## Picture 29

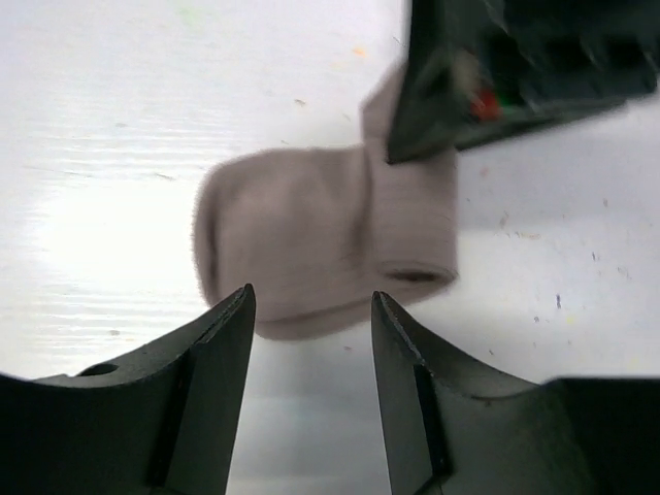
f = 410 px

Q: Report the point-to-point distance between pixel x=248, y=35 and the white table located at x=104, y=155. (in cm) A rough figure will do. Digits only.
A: 10
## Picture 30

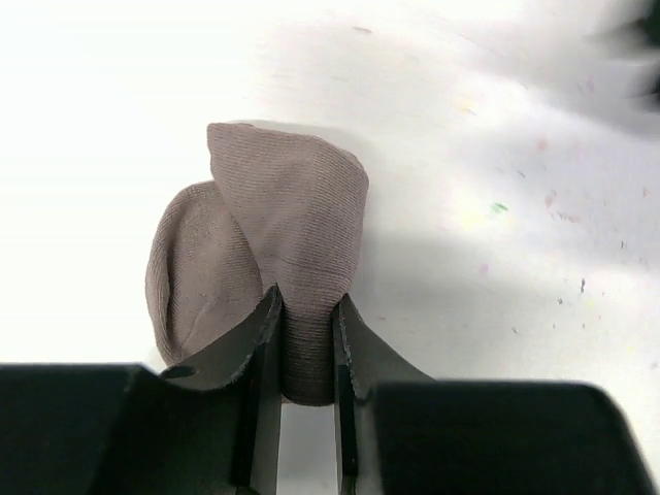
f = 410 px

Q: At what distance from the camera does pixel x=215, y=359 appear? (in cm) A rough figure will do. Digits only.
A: 8
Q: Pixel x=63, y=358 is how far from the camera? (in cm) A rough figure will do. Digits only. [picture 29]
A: 18
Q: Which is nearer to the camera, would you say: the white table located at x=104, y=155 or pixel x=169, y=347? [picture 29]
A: pixel x=169, y=347
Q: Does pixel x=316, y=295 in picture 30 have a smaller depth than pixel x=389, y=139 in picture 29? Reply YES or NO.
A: YES
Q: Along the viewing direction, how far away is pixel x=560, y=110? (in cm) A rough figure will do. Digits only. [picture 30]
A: 20
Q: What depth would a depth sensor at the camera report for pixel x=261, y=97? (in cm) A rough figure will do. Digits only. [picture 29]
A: 21
